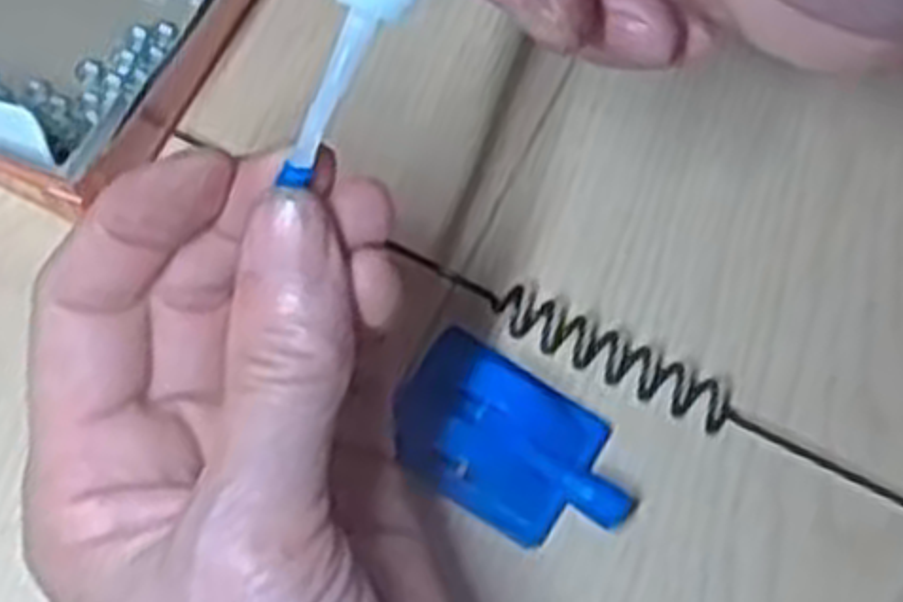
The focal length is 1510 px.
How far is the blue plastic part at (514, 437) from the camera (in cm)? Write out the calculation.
Edges: (405, 381), (625, 523)
Physical size ≈ 6.0 cm
Size in pixels = √((625 - 405)² + (523 - 381)²) = 262 px
Distance from the camera = focal length × physical size / size in pixels = 1510 × 6.0 / 262 = 34.6 cm
